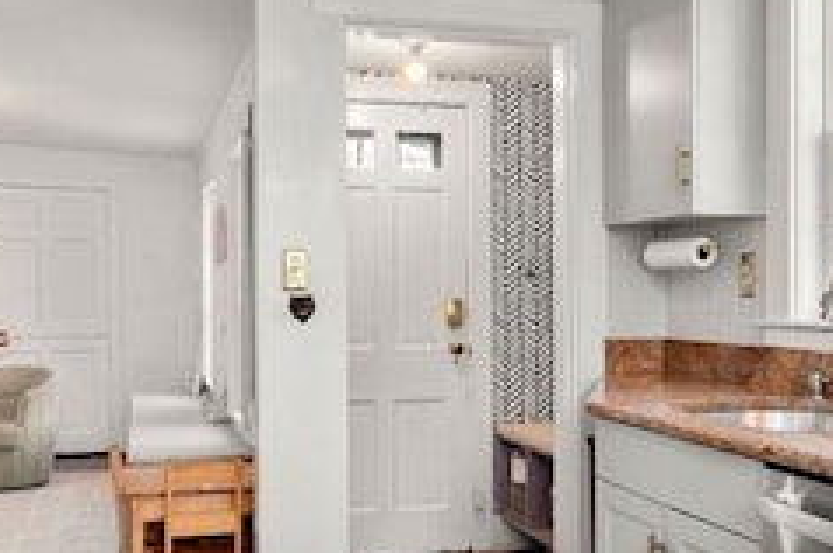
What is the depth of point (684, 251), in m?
3.109
